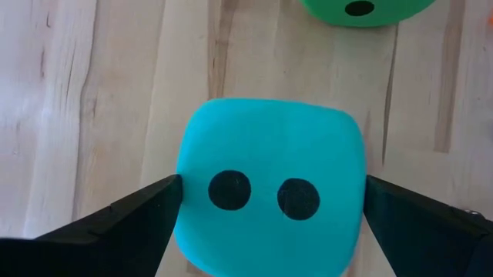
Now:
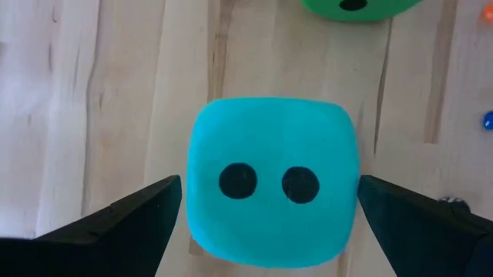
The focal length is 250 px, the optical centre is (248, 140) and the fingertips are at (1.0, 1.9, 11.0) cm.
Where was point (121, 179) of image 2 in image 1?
[114, 189]
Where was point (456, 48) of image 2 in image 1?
[465, 52]
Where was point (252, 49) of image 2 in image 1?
[253, 56]
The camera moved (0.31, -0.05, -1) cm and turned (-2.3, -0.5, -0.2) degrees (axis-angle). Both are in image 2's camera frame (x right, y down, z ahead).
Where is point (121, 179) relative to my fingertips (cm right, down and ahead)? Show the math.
In image 1: (114, 189)
Lens distortion: small
Without the rotation = (114, 189) rotated by (2.3, 0.5, 0.2) degrees = (118, 178)
Shift in x = 118 - 121 = -3 px, too small to triangulate
Estimated depth: about 20.1 cm
Right of the camera = (x - centre x) * depth / focal length = (121 - 248) * 20.1 / 250 = -10.2 cm
Down from the camera = (y - centre y) * depth / focal length = (179 - 140) * 20.1 / 250 = 3.1 cm
From the fingertips = (right, down, depth) - fingertips = (-10.2, 3.1, 20.1) - (1.0, 1.9, 11.0) = (-11.2, 1.2, 9.1) cm
Between the fingers? no
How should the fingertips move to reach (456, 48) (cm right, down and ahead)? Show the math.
In image 1: (465, 52)
Lens distortion: small
Without the rotation = (465, 52) rotated by (2.3, 0.5, 0.2) degrees = (473, 41)
Shift in x = 473 - 456 = 17 px
Pixels from centre = 473 - 248 = 225 px
Depth = (focal length * move right - pixels from centre * move ahead) / shift = (250 * 0.31 - 225 * (-1)) / 17 = (77.5 - (-225)) / 17 = 302.5 / 17 = 17.8 cm
Right of the camera: about 15.0 cm
Down from the camera: about -6.7 cm
From the fingertips = (right, down, depth) - fingertips = (15.0, -6.7, 17.8) - (1.0, 1.9, 11.0) = (14.0, -8.6, 6.8) cm
Between the fingers? no
